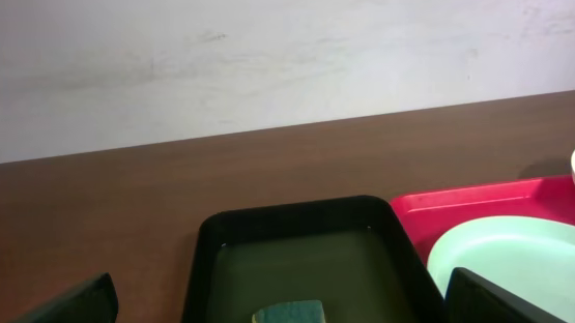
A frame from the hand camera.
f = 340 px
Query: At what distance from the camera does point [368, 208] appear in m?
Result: 0.342 m
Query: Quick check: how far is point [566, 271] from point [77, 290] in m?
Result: 0.361 m
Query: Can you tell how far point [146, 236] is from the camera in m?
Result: 0.383 m
